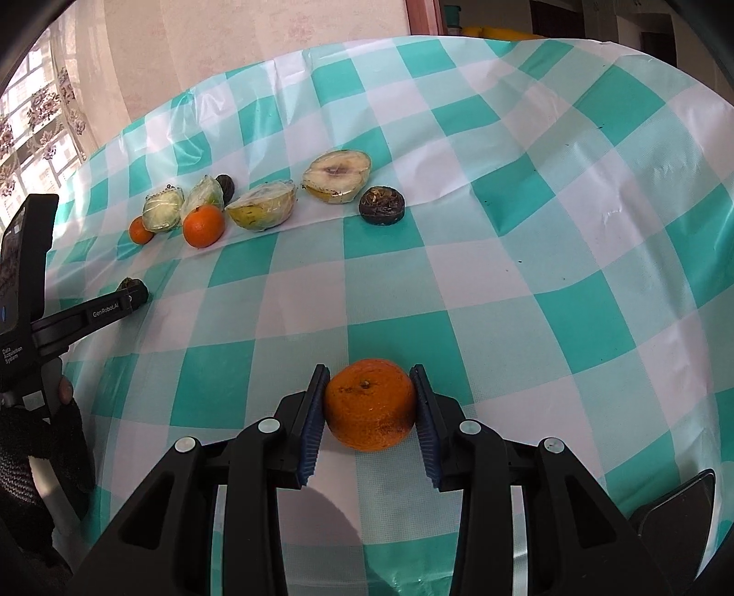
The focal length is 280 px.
Q1. Tap the dark brown wrinkled fruit at pixel (380, 203) on its left side, camera view. Does the dark brown wrinkled fruit at pixel (380, 203) end up farther or closer, relative to the small orange at pixel (205, 224)?
A. closer
B. farther
A1. B

Q2. From the viewpoint of someone standing in front of the camera but facing away from the lens, on which side, left or right, does the small orange at pixel (205, 224) sit relative to the dark brown wrinkled fruit at pixel (380, 203)?
A. right
B. left
A2. B

